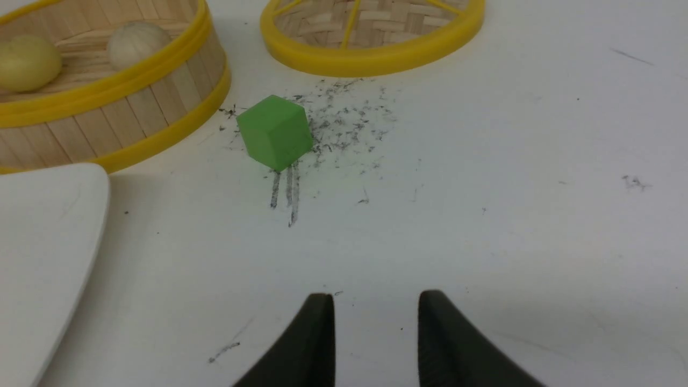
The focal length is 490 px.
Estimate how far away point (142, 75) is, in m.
0.33
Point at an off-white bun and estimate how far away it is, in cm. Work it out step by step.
Location: (137, 43)
Opposite edges: (107, 56), (161, 28)
Span in the image = sqrt((161 - 107)^2 + (56 - 28)^2) = 61 px
Physical span: about 4.6 cm
Depth = focal length * physical span / span in the image = 490 * 4.6 / 61 = 37.0 cm
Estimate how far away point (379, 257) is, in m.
0.27
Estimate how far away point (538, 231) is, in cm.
26.7
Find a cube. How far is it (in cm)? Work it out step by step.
Location: (274, 131)
Opposite edges: (258, 103), (295, 161)
Span in the image = sqrt((295 - 258)^2 + (161 - 103)^2) = 69 px
Physical span: about 4.6 cm
Depth = focal length * physical span / span in the image = 490 * 4.6 / 69 = 32.7 cm
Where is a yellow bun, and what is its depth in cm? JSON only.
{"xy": [27, 63], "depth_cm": 38.6}
